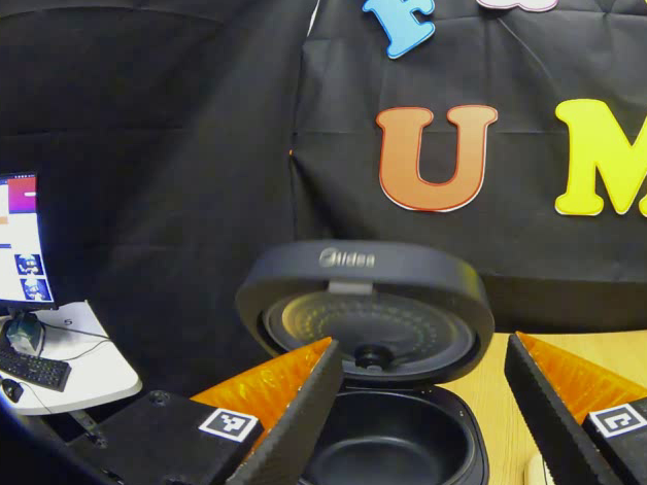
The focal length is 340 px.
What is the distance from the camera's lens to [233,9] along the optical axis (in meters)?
0.689

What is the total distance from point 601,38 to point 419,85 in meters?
0.476

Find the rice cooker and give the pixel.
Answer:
[387, 455]

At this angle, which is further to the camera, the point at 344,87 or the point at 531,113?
the point at 344,87

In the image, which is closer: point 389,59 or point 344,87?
point 389,59

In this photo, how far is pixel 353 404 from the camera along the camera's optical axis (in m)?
0.338

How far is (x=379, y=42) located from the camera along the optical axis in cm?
75.9

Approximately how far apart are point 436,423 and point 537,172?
57.8cm

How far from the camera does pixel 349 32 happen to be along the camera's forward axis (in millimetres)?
808

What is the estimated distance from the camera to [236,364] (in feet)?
3.183

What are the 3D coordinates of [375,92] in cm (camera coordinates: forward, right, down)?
(79.8, 12.1, -46.3)

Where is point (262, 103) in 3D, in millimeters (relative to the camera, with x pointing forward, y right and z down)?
(861, -203, -438)

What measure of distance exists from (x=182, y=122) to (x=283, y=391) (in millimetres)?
835

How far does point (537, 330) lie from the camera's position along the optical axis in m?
0.631

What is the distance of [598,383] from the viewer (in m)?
0.072

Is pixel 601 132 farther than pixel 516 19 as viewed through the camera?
No

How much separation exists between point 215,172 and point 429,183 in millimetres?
561

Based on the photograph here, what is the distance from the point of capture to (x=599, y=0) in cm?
32.1
